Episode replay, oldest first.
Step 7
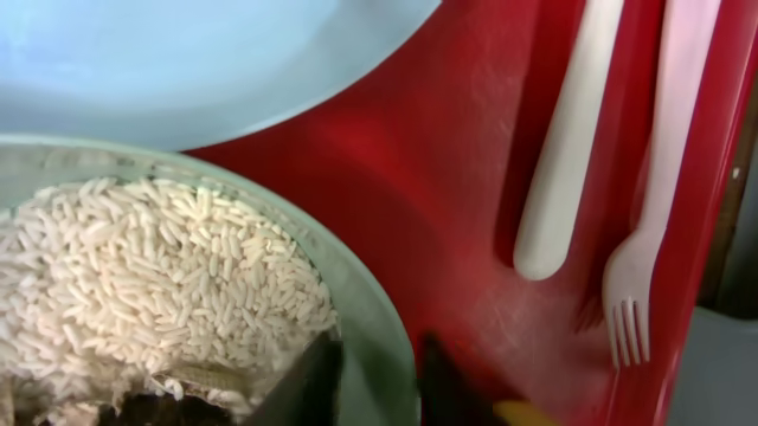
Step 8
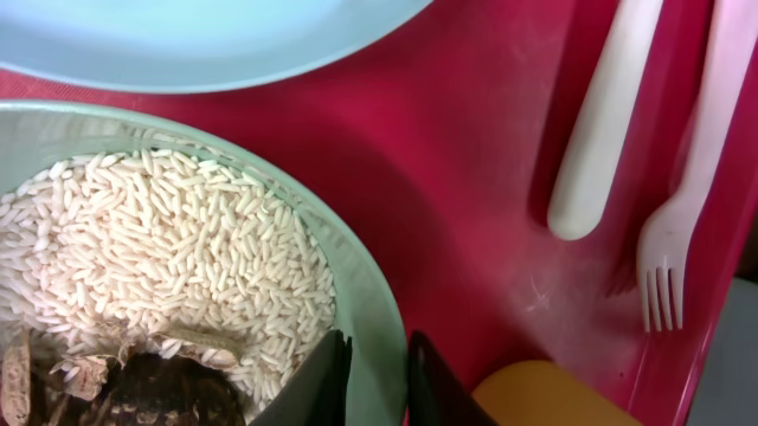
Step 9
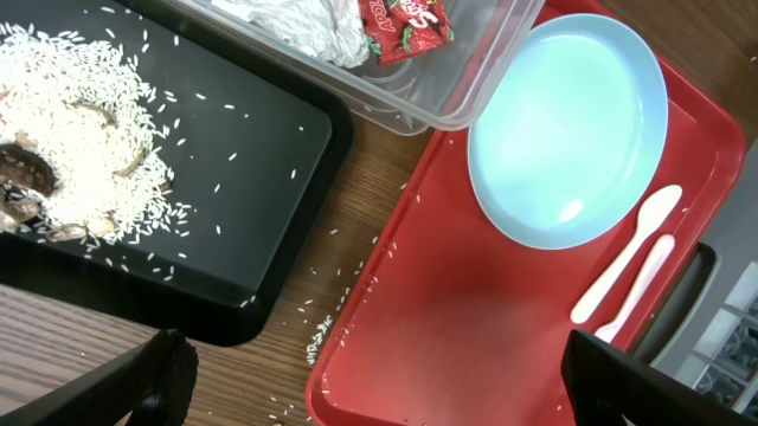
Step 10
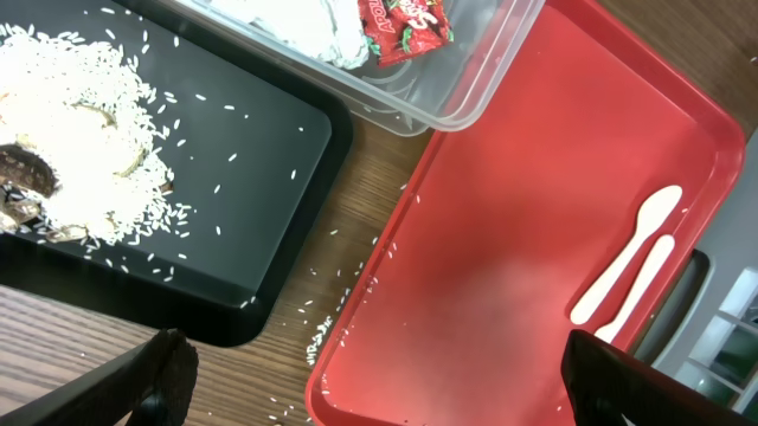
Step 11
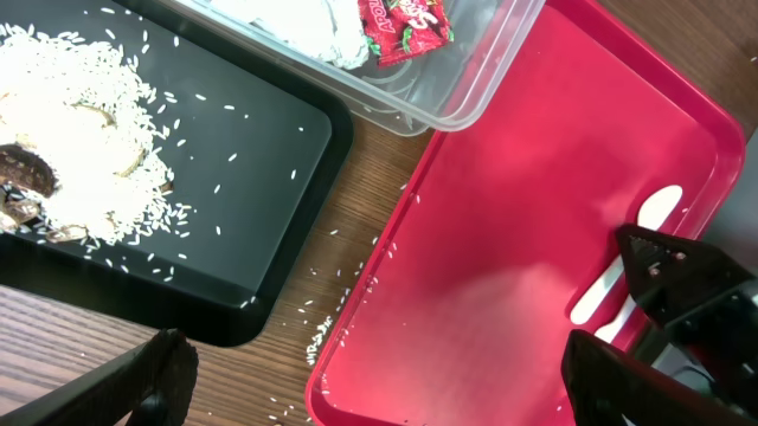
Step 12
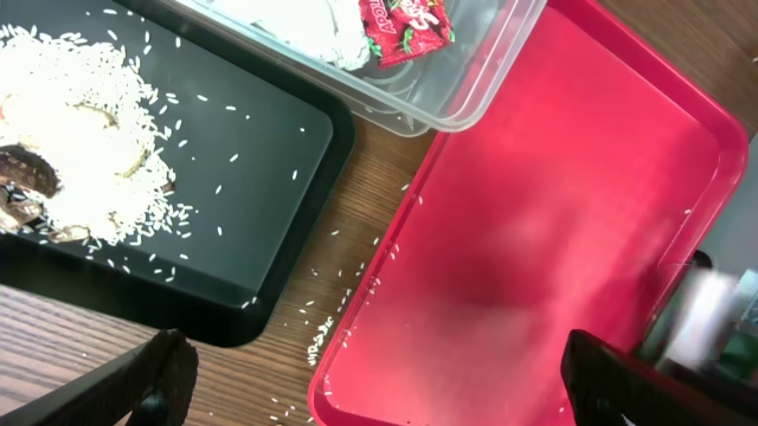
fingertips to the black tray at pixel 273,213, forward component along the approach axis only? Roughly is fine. Close to 0.18 metres.
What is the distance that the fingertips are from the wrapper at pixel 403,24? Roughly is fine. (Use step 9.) 0.20 metres from the fingertips.
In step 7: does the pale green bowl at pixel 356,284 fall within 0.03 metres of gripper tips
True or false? True.
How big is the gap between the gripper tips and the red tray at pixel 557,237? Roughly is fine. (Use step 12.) roughly 0.30 metres
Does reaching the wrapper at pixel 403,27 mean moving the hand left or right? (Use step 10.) The wrapper at pixel 403,27? right.
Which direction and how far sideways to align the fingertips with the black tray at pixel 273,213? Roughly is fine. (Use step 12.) 0.08 metres left, approximately.
